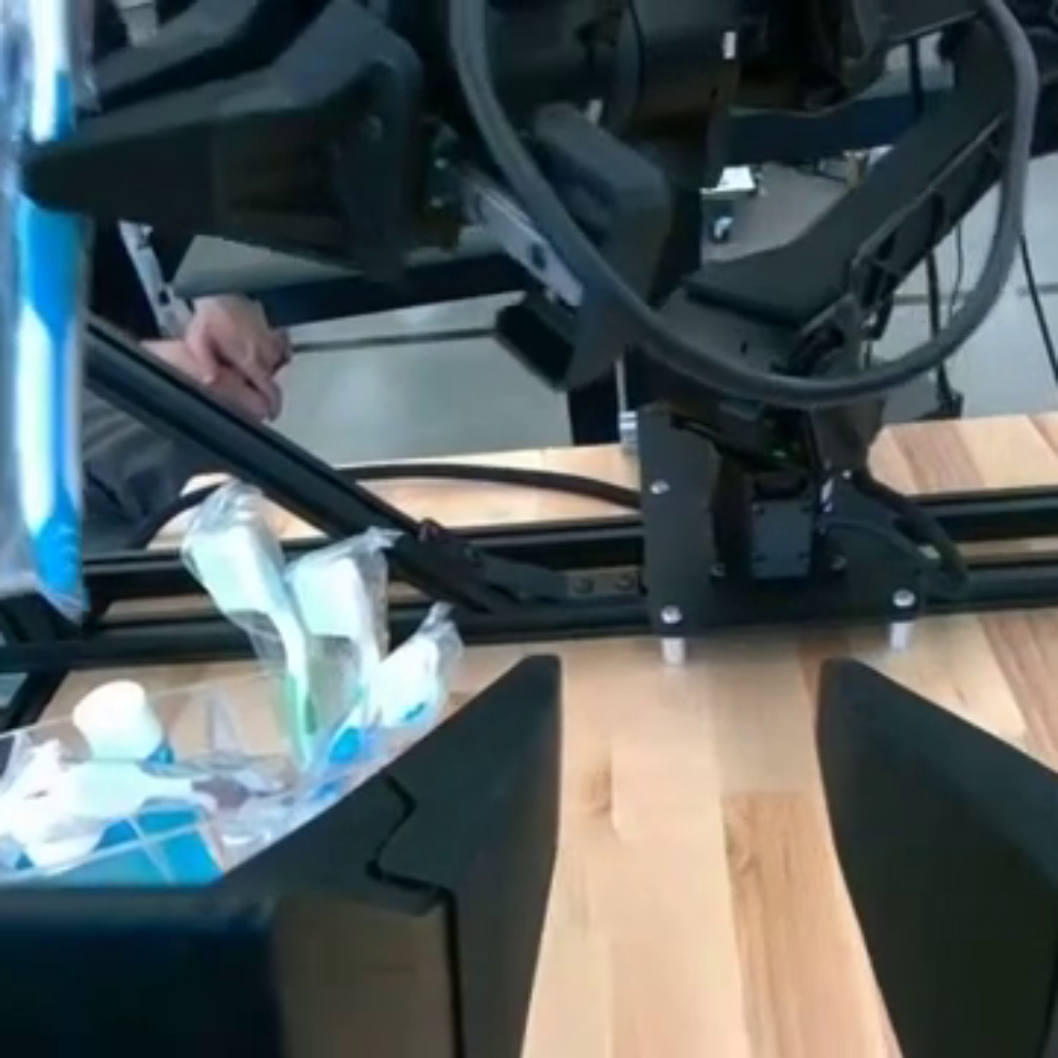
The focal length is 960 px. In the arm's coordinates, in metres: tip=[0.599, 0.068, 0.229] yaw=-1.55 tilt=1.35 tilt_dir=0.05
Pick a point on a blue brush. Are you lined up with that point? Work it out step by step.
Blue brush: pixel (30, 295)
Where the gripper would land, going straight down: below the image
Gap right in the image ≈ -0.128 m
Gap up in the image ≈ 0.110 m
Image right, in the arm's axes = (cos(yaw), sin(yaw)) = (cos(-1.55), sin(-1.55)) = (0.021, -1.000)
Image up, in the arm's axes = (-sin(yaw), cos(yaw)) = (1.000, 0.021)
Move = gap right × image right + gap up × image up = -0.128 × (0.021, -1.000) + 0.110 × (1.000, 0.021) = (0.107, 0.130) m
New position = tip + move = (0.599, 0.068) + (0.107, 0.130) = (0.706, 0.198) m
Length of the move = √(0.107² + 0.130²) = 0.168 m
Lined up (within 0.02 m)? 0.168 ≥ 0.02, so no
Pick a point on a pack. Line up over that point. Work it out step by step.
Pack: pixel (45, 747)
Where the gripper would land, going straight down: below the image
Gap right in the image ≈ -0.208 m
Gap up in the image ≈ 0.138 m
Image right, in the arm's axes = (cos(yaw), sin(yaw)) = (cos(-1.55), sin(-1.55)) = (0.021, -1.000)
Image up, in the arm's axes = (-sin(yaw), cos(yaw)) = (1.000, 0.021)
Move = gap right × image right + gap up × image up = -0.208 × (0.021, -1.000) + 0.138 × (1.000, 0.021) = (0.134, 0.211) m
New position = tip + move = (0.599, 0.068) + (0.134, 0.211) = (0.733, 0.279) m
Length of the move = √(0.134² + 0.211²) = 0.250 m
Lined up before the move (within 0.02 m)? 0.250 ≥ 0.02, so no
